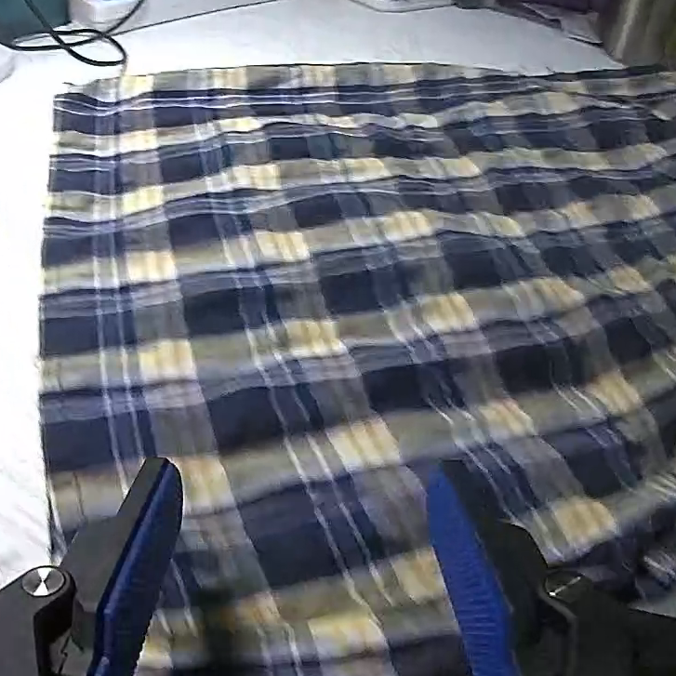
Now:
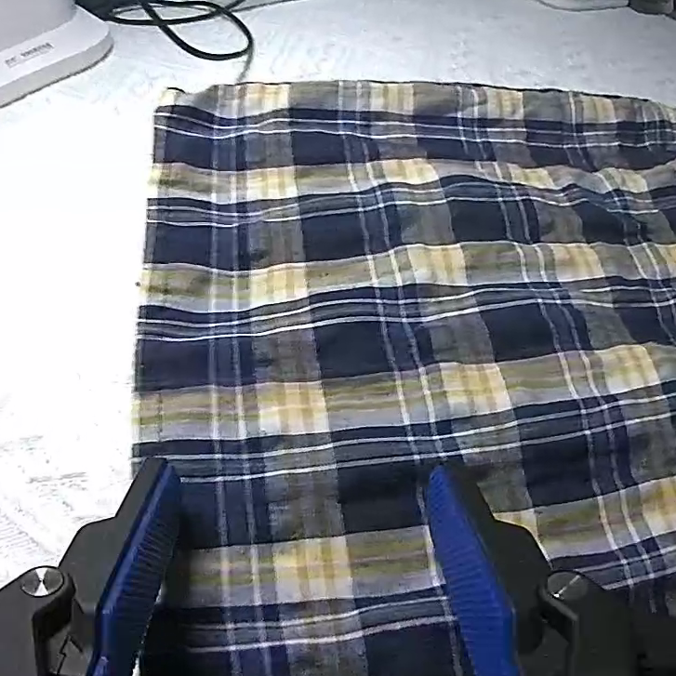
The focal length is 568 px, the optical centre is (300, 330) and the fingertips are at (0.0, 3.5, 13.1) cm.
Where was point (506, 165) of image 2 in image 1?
[317, 116]
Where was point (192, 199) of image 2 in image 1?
[82, 154]
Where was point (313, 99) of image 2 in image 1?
[170, 84]
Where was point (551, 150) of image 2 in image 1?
[358, 105]
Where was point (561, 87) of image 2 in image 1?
[368, 60]
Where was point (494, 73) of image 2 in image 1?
[321, 63]
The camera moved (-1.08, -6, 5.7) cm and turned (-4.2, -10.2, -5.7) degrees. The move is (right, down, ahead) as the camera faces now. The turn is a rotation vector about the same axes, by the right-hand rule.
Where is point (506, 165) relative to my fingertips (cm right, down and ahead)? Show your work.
Same point in image 1: (317, 116)
Lens distortion: large, but it has little effect on this depth
With the camera's turn undone = (317, 116) rotated by (4.2, 10.2, 5.7) degrees = (447, 69)
Parallax in y = 69 - 165 = -96 px
Pixels from centre = 69 - 330 = -261 px
Depth = (focal length * move down - pixels from centre * move ahead) / parallax = (568 * (-6) - (-261) * 5.7) / (-96) = (-3408 - (-1487.7)) / (-96) = -1920.3 / (-96) = 20.0 cm
Right of the camera ~ 7.8 cm
Down from the camera ~ -6.3 cm
Offset = (right, down, depth) - fingertips = (7.8, -6.3, 20.0) - (0.0, 3.5, 13.1) = (7.8, -9.8, 6.9) cm
Between the fingers? no
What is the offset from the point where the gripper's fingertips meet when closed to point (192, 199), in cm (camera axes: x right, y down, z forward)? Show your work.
Same point in image 1: (82, 154)
Lens distortion: too large to triangulate
Depth ~ 18.5 cm
Right of the camera ~ -3.6 cm
Down from the camera ~ -4.4 cm
Offset = (right, down, depth) - fingertips = (-3.6, -4.4, 18.5) - (0.0, 3.5, 13.1) = (-3.6, -7.9, 5.4) cm
Between the fingers? no
